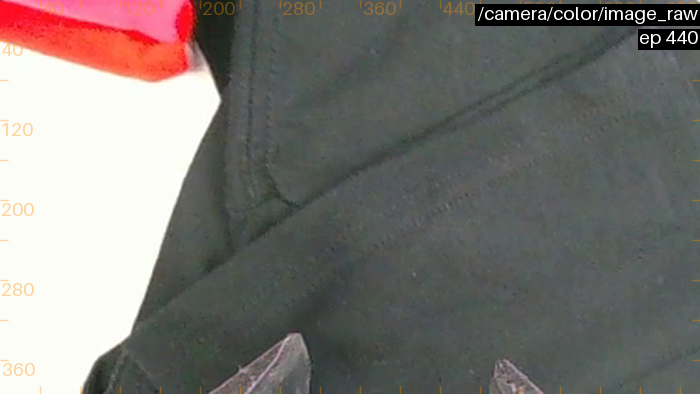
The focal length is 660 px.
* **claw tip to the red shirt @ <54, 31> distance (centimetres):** 13
